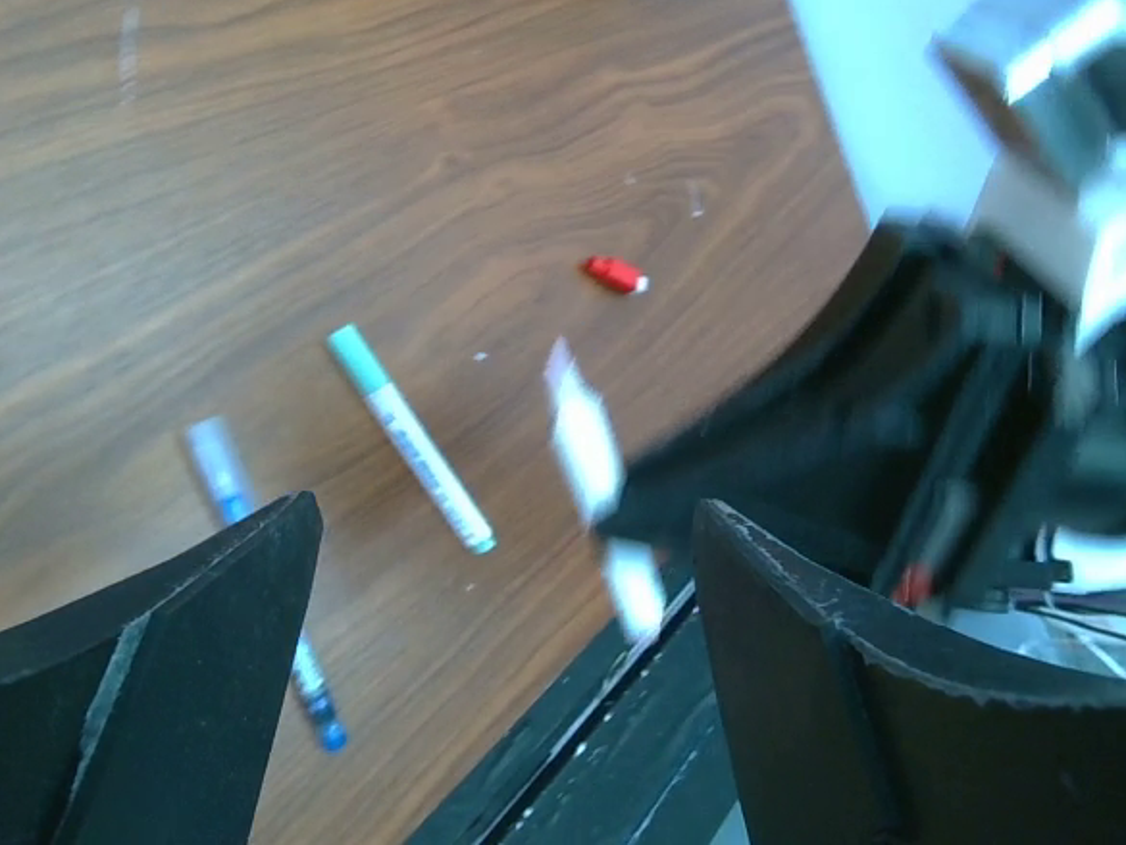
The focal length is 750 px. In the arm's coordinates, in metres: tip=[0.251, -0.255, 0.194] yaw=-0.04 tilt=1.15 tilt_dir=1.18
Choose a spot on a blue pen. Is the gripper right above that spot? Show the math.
Blue pen: at (220, 466)
Where the gripper would land: (228, 521)
Offset right in the image ≈ -0.006 m
Offset up in the image ≈ 0.020 m
Image right, in the arm's axes = (cos(yaw), sin(yaw)) = (cos(-0.04), sin(-0.04)) = (0.999, -0.040)
Image up, in the arm's axes = (-sin(yaw), cos(yaw)) = (0.040, 0.999)
Move = offset right * image right + offset up * image up = -0.006 * (0.999, -0.040) + 0.020 * (0.040, 0.999) = (-0.005, 0.020) m
New position = tip + move = (0.251, -0.255) + (-0.005, 0.020) = (0.246, -0.235) m
Distance to move = sqrt((-0.005)^2 + 0.020^2) = 0.021 m
Lined up (within 0.02 m)? 0.021 >= 0.02, so no
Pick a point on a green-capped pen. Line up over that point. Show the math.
Green-capped pen: at (407, 443)
Where the gripper would land: (228, 521)
Offset right in the image ≈ 0.074 m
Offset up in the image ≈ 0.035 m
Image right, in the arm's axes = (cos(yaw), sin(yaw)) = (cos(-0.04), sin(-0.04)) = (0.999, -0.040)
Image up, in the arm's axes = (-sin(yaw), cos(yaw)) = (0.040, 0.999)
Move = offset right * image right + offset up * image up = 0.074 * (0.999, -0.040) + 0.035 * (0.040, 0.999) = (0.075, 0.032) m
New position = tip + move = (0.251, -0.255) + (0.075, 0.032) = (0.326, -0.223) m
Distance to move = sqrt(0.075^2 + 0.032^2) = 0.082 m
Already lined up (within 0.02 m)? 0.082 >= 0.02, so no
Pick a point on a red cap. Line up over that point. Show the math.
Red cap: at (613, 272)
Where the gripper would land: (228, 521)
Offset right in the image ≈ 0.196 m
Offset up in the image ≈ 0.140 m
Image right, in the arm's axes = (cos(yaw), sin(yaw)) = (cos(-0.04), sin(-0.04)) = (0.999, -0.040)
Image up, in the arm's axes = (-sin(yaw), cos(yaw)) = (0.040, 0.999)
Move = offset right * image right + offset up * image up = 0.196 * (0.999, -0.040) + 0.140 * (0.040, 0.999) = (0.201, 0.132) m
New position = tip + move = (0.251, -0.255) + (0.201, 0.132) = (0.452, -0.123) m
Distance to move = sqrt(0.201^2 + 0.132^2) = 0.240 m
Already lined up (within 0.02 m)? 0.240 >= 0.02, so no
